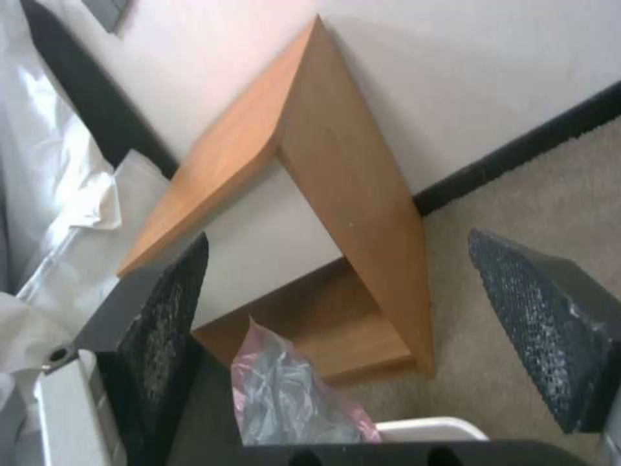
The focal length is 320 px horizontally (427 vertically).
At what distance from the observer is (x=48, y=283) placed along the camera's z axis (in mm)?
540

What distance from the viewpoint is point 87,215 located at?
60.5 cm

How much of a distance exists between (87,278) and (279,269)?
0.382 m

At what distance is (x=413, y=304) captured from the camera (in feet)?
1.890

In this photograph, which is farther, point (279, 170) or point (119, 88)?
point (119, 88)

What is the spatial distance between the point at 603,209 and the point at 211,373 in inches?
33.83

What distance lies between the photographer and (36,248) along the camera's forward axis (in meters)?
0.636

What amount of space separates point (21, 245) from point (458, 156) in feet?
3.083

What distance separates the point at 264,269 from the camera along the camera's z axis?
494mm

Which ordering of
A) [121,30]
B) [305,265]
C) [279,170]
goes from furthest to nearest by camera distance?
1. [121,30]
2. [305,265]
3. [279,170]

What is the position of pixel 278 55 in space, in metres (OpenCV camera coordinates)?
(-0.067, -0.271, 0.640)

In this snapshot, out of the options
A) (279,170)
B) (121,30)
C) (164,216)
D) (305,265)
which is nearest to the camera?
(279,170)

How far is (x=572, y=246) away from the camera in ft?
1.754

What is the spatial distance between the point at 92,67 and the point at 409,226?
2.496 ft

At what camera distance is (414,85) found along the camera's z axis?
633 millimetres

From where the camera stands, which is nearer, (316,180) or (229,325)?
(316,180)

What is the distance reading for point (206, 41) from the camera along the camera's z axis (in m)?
0.646

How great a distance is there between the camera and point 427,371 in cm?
56.3

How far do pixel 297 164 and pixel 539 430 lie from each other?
1.455ft

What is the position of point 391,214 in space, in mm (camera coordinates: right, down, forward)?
(157, -27, 611)

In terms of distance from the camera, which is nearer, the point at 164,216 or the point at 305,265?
the point at 305,265

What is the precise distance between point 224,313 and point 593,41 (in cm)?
75.5

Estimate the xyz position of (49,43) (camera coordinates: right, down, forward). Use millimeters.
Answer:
(-567, -309, 676)
